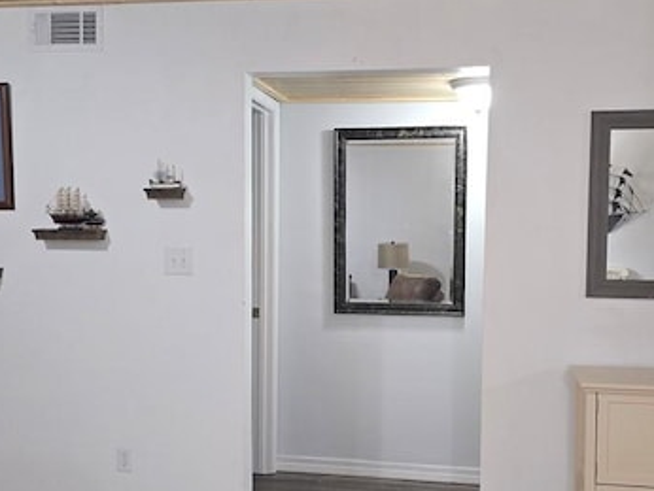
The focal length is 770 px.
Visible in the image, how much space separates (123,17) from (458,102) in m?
1.85

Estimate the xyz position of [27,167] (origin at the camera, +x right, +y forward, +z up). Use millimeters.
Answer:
(-1343, 3457, 350)

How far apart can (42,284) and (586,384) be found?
2.35 m

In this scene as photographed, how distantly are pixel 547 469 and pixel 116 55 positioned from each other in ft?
8.32

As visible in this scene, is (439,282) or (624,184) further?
(439,282)

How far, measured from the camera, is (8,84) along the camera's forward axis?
345cm

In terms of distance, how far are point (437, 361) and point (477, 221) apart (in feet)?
2.66

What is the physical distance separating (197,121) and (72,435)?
5.01 ft

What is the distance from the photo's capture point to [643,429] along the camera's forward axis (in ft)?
8.78

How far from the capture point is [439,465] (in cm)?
431

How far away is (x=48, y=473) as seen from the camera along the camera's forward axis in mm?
3496

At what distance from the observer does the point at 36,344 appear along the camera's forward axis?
3.48 metres

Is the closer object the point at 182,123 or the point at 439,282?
the point at 182,123

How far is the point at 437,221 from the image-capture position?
4264 mm

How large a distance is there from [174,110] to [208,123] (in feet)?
0.53

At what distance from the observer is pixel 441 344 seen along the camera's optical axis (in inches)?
169

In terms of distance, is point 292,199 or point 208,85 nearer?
point 208,85

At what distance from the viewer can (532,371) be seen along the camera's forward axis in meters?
3.15

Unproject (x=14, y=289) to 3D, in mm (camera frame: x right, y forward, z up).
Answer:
(-1423, 3491, -203)

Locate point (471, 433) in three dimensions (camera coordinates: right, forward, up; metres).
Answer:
(0.81, 4.27, -1.05)

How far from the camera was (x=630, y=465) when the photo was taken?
2.68m
